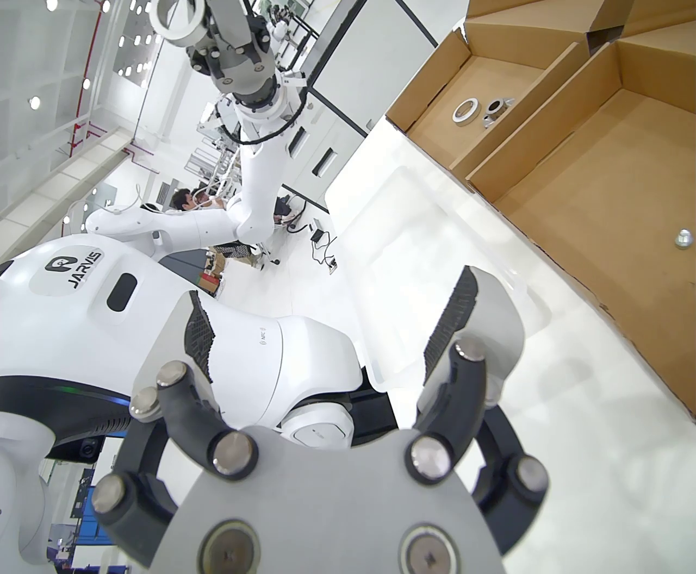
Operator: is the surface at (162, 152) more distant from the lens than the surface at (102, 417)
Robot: yes
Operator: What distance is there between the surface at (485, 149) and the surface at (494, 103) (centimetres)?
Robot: Roughly 13.6cm in a straight line.
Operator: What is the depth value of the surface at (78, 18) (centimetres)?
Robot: It's roughly 389.7cm from the lens.
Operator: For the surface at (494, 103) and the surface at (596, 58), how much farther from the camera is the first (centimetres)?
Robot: 15.7cm more distance.
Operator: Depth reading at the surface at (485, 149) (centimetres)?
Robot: I'd estimate 34.8cm.
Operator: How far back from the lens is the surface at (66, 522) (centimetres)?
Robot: About 198.6cm from the camera.
